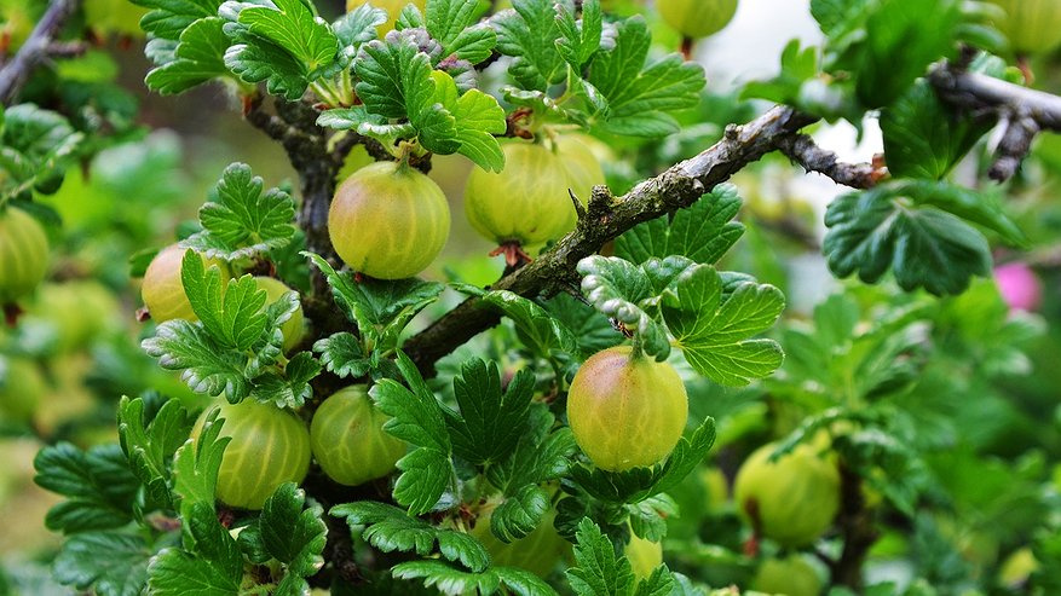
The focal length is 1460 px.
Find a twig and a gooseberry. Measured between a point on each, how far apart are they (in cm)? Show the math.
Twig: pixel (611, 226), depth ≈ 22.5 cm
Gooseberry: pixel (531, 192), depth ≈ 24.6 cm
Difference in the image plane ≈ 1.4 cm
Depth difference = 24.6 − 22.5 = 2.1 cm
Distance = √(difference in the image plane² + depth difference²) = √(1.4² + 2.1²) = 2.5 cm
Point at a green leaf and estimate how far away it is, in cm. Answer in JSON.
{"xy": [903, 242], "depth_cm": 20.8}
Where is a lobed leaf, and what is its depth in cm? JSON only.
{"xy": [724, 325], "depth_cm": 22.0}
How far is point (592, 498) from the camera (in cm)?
23.8
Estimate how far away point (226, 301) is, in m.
0.226
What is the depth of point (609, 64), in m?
0.246
